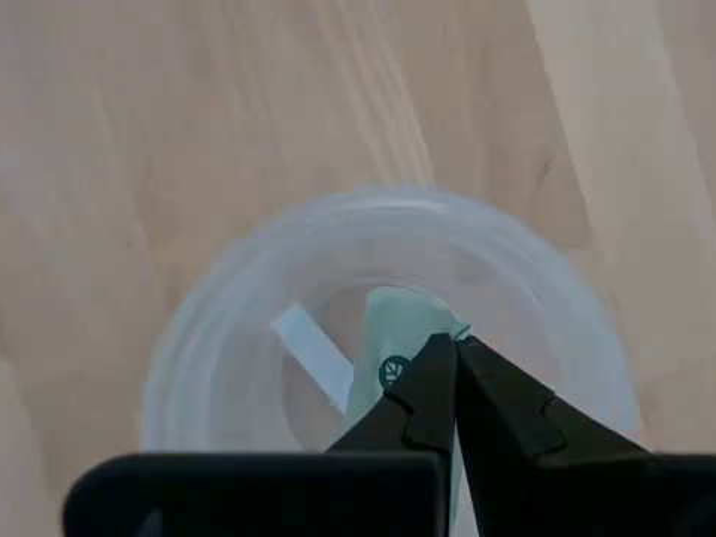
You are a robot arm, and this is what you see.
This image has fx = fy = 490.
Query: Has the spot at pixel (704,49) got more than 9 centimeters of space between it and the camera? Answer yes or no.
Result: yes
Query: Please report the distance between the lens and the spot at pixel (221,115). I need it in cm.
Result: 15.7 centimeters
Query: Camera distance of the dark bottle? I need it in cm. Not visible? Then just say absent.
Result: absent
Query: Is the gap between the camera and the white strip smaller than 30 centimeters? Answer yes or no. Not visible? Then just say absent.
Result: yes
